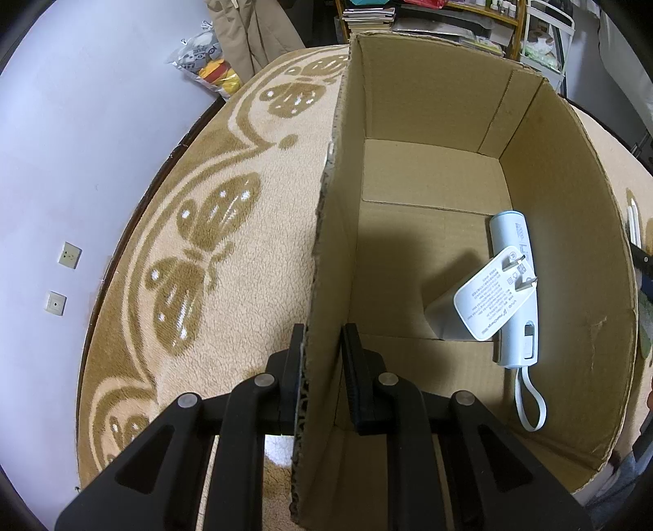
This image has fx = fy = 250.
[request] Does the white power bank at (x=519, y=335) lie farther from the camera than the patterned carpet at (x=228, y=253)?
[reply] No.
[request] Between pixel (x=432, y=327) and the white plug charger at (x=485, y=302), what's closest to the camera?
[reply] white plug charger at (x=485, y=302)
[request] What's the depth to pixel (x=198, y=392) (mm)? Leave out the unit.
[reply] 177
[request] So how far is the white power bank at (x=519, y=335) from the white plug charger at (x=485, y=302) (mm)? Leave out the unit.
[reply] 55
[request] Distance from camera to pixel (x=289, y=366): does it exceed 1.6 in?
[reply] Yes.
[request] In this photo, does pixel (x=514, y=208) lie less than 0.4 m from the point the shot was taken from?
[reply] Yes.
